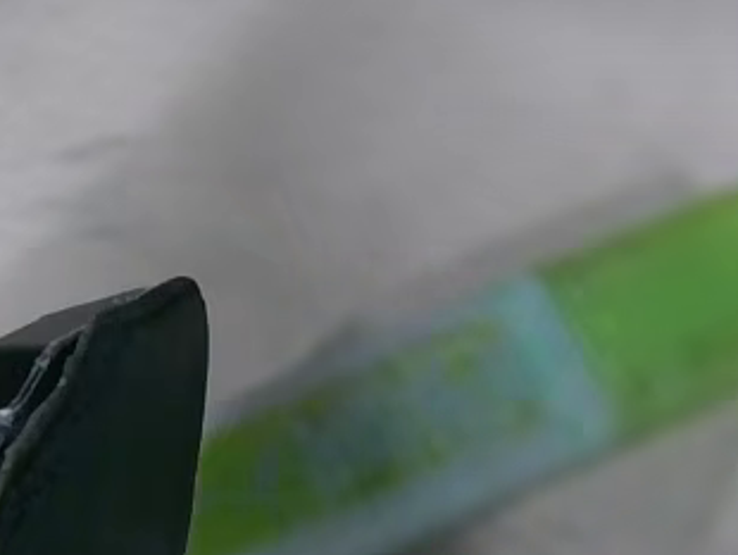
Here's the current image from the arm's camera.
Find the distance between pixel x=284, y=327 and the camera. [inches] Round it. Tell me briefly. Estimated at 5 inches.
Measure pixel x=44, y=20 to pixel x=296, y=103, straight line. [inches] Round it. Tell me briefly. 2 inches
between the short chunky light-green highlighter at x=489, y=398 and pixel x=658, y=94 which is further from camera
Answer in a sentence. Pixel x=658, y=94 is further away.
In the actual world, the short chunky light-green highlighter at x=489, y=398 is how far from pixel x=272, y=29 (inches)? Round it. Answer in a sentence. It's about 3 inches.
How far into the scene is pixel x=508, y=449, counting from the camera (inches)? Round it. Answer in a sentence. It's roughly 5 inches from the lens.
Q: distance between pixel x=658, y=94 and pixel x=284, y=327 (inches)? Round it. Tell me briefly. Roughly 3 inches in a straight line.
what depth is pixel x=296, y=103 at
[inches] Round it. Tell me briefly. Depth: 6 inches.
